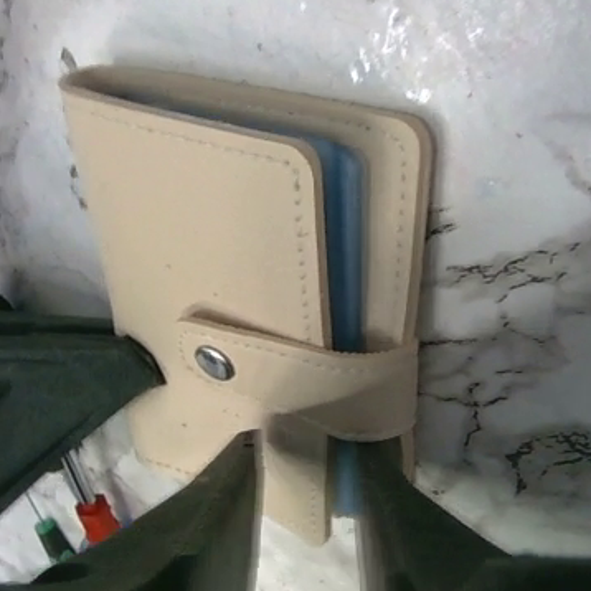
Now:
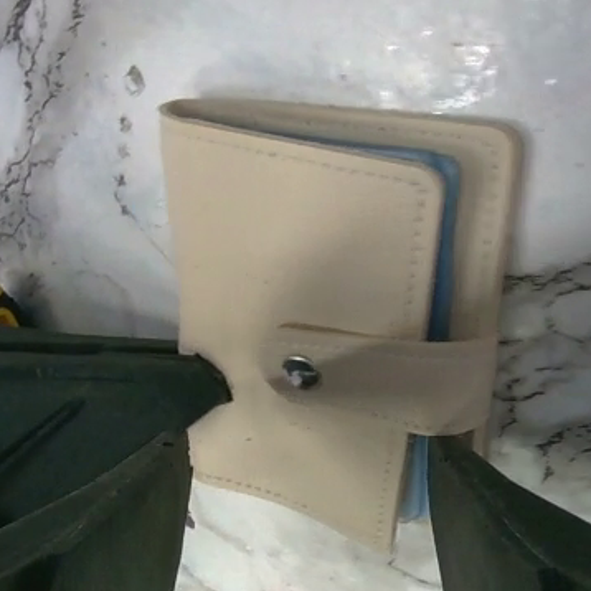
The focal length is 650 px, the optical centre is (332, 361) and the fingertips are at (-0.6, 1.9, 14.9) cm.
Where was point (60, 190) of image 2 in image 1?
[24, 184]
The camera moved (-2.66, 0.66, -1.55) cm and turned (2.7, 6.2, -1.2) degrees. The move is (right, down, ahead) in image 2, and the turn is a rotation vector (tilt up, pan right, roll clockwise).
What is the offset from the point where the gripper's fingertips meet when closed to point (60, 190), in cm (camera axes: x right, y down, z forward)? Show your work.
In image 1: (24, 184)
Lens distortion: small
Without the rotation = (24, 184) rotated by (-2.7, -6.2, 1.2) degrees = (-59, 200)
Parallax in x = -59 - 60 = -119 px
Pixels from centre = -59 - 332 = -391 px
Depth = (focal length * move right - pixels from centre * move ahead) / parallax = (650 * (-2.66) - (-391) * (-1.55)) / (-119) = (-1729 - 606.05) / (-119) = -2335.05 / (-119) = 19.6 cm
Right of the camera = (x - centre x) * depth / focal length = (60 - 332) * 19.6 / 650 = -8.2 cm
Down from the camera = (y - centre y) * depth / focal length = (190 - 361) * 19.6 / 650 = -5.2 cm
Offset = (right, down, depth) - fingertips = (-8.2, -5.2, 19.6) - (-0.6, 1.9, 14.9) = (-7.6, -7.1, 4.7) cm
Between the fingers? no
